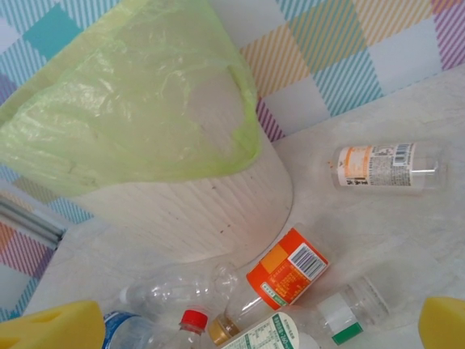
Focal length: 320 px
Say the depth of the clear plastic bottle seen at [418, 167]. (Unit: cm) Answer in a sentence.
Seen from the camera, the clear plastic bottle seen at [418, 167] lies at a depth of 32 centimetres.
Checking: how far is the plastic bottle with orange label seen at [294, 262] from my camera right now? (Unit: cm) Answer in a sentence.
Relative to the camera, the plastic bottle with orange label seen at [294, 262] sits at a depth of 33 centimetres.
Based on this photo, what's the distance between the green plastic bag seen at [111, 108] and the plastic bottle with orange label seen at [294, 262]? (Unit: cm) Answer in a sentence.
The segment joining the green plastic bag seen at [111, 108] and the plastic bottle with orange label seen at [294, 262] has a length of 22 centimetres.
